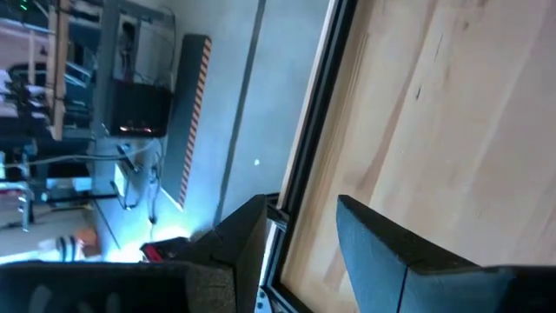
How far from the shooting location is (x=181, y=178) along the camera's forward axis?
2.567 metres

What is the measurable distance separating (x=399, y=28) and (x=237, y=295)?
337mm

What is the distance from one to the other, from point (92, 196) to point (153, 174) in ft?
3.762

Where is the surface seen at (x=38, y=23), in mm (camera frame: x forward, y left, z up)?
(2661, 2302, 1287)

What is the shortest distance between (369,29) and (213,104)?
1.970m

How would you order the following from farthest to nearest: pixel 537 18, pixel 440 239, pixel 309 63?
pixel 309 63, pixel 440 239, pixel 537 18

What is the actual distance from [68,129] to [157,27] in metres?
1.268

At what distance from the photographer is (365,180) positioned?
34.1cm

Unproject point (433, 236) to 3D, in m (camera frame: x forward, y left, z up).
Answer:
(0.287, -0.158, -0.080)

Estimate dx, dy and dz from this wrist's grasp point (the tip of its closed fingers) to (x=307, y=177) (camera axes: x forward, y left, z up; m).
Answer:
(0.293, -0.029, -0.008)

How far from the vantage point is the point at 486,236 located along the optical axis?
0.836 ft

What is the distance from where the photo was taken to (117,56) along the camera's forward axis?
267.0 cm

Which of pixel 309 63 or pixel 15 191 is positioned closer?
pixel 309 63

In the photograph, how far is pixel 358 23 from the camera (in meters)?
0.346

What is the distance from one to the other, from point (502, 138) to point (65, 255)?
235.59 inches

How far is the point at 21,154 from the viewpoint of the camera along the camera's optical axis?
2681 millimetres

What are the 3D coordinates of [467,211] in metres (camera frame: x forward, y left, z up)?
(0.265, -0.179, -0.050)

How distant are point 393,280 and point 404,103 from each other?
28.1cm

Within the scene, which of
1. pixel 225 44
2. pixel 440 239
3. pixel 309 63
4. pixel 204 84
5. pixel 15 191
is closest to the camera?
pixel 440 239

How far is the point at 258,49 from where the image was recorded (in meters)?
1.806

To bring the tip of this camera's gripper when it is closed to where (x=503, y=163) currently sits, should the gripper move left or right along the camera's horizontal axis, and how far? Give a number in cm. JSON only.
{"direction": "right", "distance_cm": 18.7}

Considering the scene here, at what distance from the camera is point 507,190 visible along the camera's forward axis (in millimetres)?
244

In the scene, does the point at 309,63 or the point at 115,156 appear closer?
the point at 309,63

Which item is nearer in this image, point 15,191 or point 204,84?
point 204,84

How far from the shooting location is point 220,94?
6.942 ft

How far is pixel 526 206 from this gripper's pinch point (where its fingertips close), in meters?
0.236

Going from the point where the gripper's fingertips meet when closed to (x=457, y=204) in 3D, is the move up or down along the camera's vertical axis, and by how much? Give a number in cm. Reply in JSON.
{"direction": "down", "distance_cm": 2.6}
